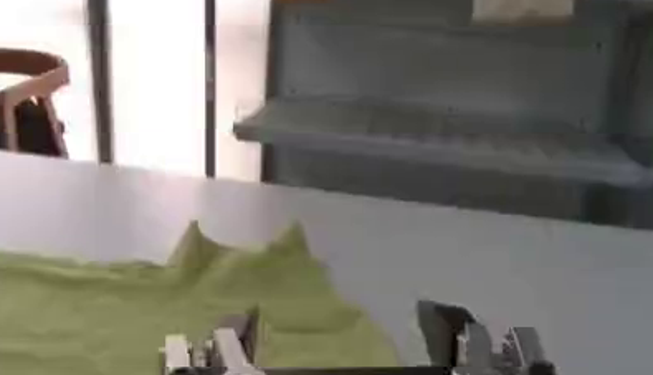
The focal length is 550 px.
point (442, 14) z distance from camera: 5 feet.
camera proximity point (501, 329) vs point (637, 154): Point (501, 329).
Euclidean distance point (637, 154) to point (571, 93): 1 foot.
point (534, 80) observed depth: 5 feet.
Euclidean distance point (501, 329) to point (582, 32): 4 feet.
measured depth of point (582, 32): 5 feet.
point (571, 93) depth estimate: 5 feet.
